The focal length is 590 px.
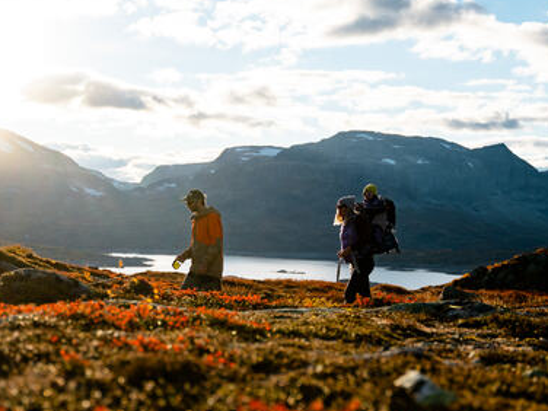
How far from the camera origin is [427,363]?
460 inches

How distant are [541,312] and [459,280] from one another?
38.8 m

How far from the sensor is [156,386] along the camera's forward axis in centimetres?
906

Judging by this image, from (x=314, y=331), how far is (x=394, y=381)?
210 inches

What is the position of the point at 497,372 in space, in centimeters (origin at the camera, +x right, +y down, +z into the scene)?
(433, 325, 1130)

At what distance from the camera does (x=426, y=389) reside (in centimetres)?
894

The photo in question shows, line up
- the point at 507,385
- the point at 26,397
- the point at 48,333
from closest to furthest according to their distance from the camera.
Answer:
the point at 26,397
the point at 507,385
the point at 48,333

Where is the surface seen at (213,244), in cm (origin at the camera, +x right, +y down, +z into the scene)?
(-252, 163, 2431)

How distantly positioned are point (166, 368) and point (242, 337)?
441cm

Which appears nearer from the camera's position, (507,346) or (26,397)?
(26,397)

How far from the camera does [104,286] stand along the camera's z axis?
1128 inches

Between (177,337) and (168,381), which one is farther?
(177,337)

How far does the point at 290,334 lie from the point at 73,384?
22.9ft

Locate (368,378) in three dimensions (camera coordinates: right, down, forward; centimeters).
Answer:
(164, 302, 1014)

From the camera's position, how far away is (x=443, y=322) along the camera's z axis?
18.7 metres

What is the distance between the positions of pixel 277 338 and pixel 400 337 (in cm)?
353

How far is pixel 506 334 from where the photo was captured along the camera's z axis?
16345 mm

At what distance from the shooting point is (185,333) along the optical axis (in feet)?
43.2

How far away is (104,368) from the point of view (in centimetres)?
977

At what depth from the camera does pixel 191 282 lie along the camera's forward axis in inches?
996

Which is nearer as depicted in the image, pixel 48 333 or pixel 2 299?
pixel 48 333

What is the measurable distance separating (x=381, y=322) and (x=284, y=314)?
10.9ft

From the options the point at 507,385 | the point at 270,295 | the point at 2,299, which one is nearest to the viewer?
the point at 507,385
